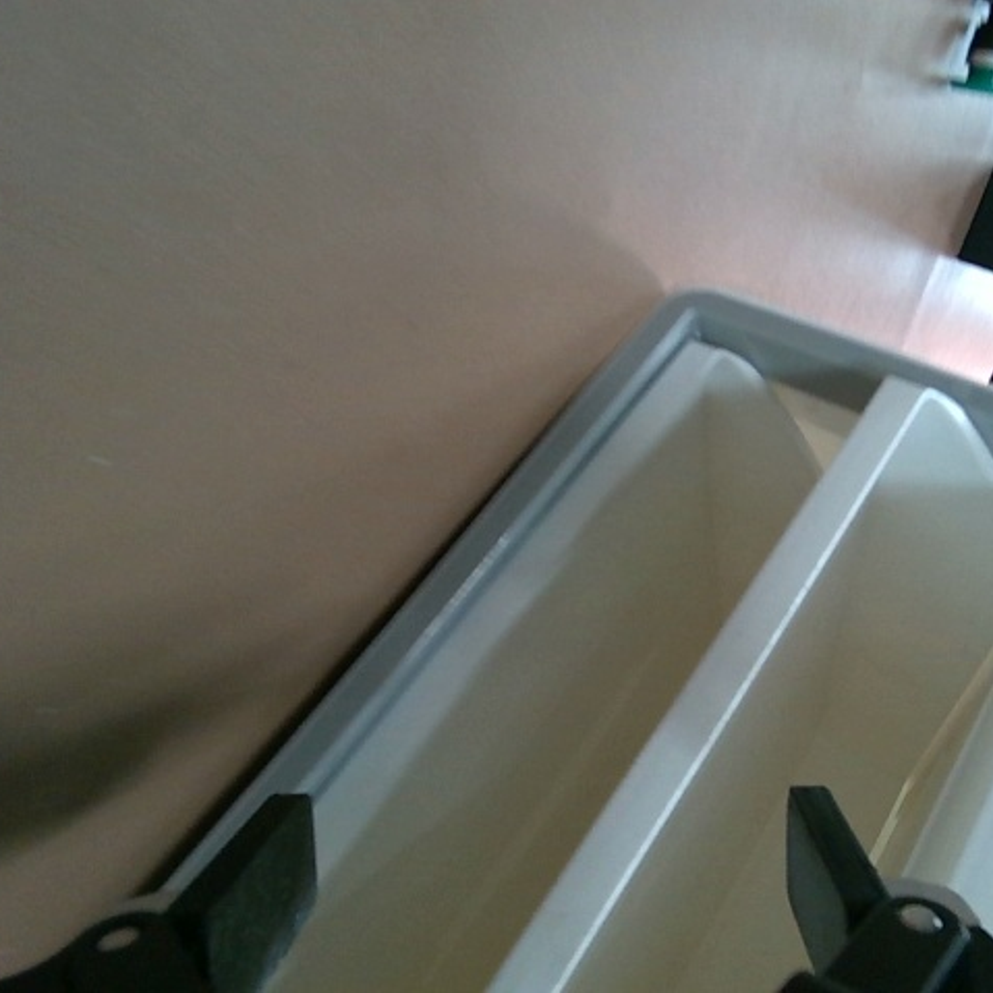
**From this vantage point, how far off is the drawer at (560, 701)? Answer in cm. Round it. Spell it out.**
twenty-three centimetres

